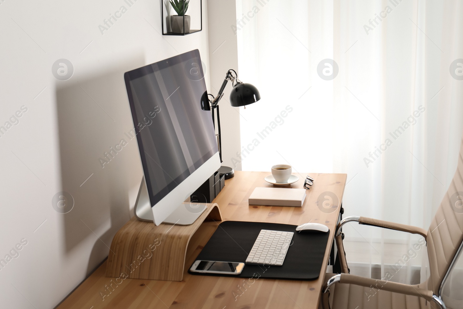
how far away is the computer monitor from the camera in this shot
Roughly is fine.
approx. 1.9 meters
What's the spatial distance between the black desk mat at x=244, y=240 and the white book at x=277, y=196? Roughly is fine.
approx. 0.3 meters
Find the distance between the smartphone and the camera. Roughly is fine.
approx. 1.8 meters
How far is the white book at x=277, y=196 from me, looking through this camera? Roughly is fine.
approx. 2.3 meters
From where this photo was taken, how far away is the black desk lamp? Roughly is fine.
approx. 2.3 meters
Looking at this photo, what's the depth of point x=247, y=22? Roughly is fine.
approx. 3.0 meters
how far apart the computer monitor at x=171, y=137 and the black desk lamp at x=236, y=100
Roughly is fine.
approx. 0.4 meters
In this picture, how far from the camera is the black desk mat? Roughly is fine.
approx. 2.0 meters
